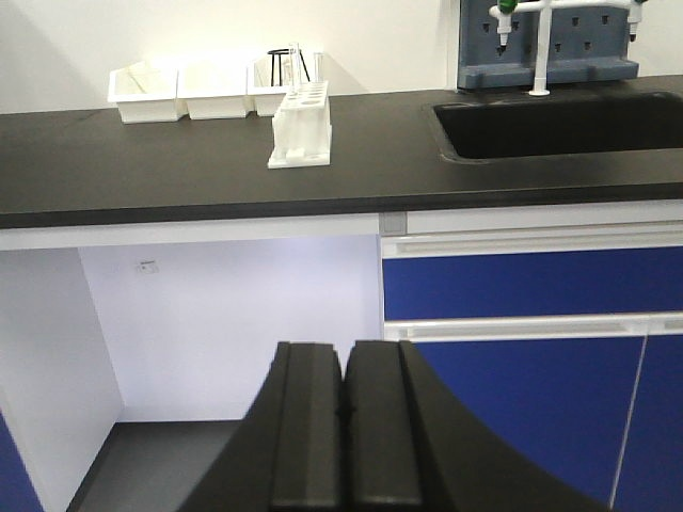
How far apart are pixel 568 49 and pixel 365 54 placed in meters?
0.494

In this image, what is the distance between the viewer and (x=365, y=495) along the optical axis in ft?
0.242

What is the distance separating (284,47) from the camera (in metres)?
1.350

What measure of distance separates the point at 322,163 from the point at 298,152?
0.151ft

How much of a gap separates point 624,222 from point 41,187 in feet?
2.877

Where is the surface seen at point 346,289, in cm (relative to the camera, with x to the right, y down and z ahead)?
(1.0, 11.1, 116.3)

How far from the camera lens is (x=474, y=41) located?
1299mm

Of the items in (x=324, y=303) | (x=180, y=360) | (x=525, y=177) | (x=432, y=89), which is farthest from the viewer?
(x=432, y=89)

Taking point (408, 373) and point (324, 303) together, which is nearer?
point (408, 373)

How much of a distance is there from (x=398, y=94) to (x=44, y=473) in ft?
3.751

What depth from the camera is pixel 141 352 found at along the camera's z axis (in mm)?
1275

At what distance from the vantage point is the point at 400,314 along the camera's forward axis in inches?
31.61

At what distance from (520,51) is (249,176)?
32.97 inches

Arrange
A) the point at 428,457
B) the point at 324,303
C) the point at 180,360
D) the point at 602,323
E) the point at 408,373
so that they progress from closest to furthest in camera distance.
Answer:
the point at 428,457, the point at 408,373, the point at 602,323, the point at 324,303, the point at 180,360

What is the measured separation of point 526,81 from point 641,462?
831 mm

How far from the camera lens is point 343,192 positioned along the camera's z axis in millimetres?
735

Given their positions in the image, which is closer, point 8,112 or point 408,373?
point 408,373

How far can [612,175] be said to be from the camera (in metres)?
0.717

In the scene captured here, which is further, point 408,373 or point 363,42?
point 363,42

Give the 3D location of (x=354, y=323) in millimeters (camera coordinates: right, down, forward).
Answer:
(29, 192, 1198)

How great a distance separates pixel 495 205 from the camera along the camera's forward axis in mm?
707

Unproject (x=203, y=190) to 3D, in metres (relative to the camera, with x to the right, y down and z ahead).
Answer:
(-0.204, -0.072, 0.776)

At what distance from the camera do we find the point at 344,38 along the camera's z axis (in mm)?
1336
